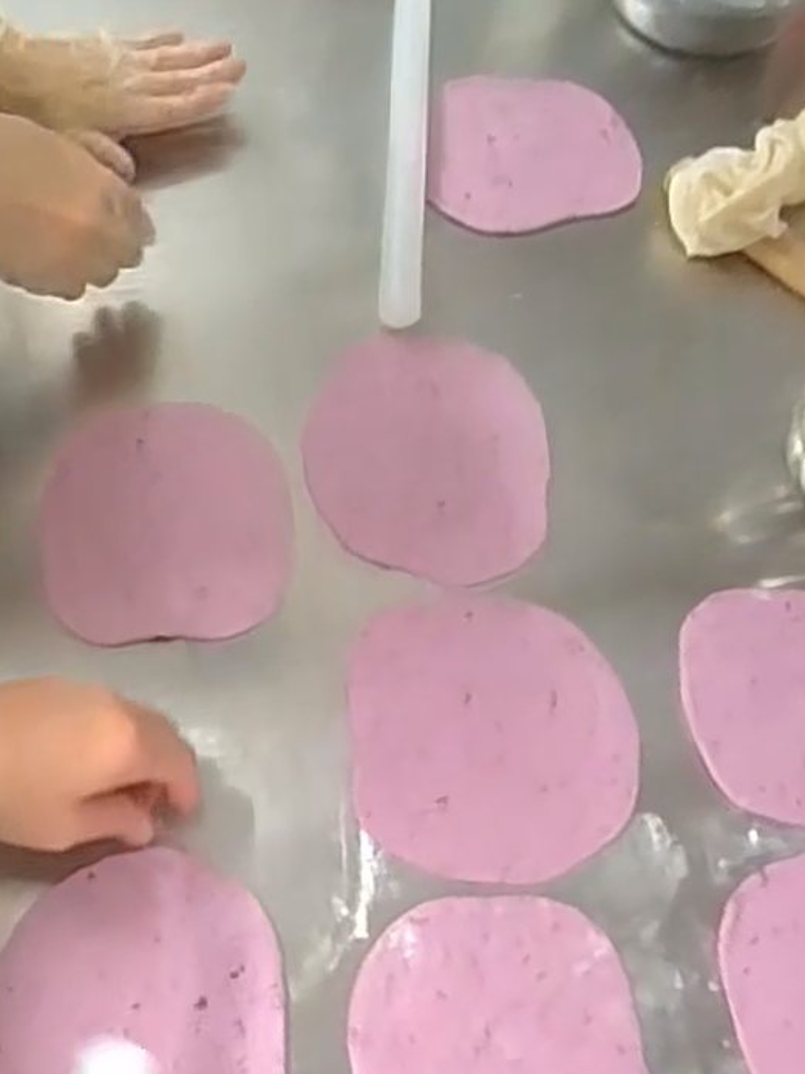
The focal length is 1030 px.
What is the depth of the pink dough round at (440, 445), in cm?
59.7
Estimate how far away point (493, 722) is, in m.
0.52
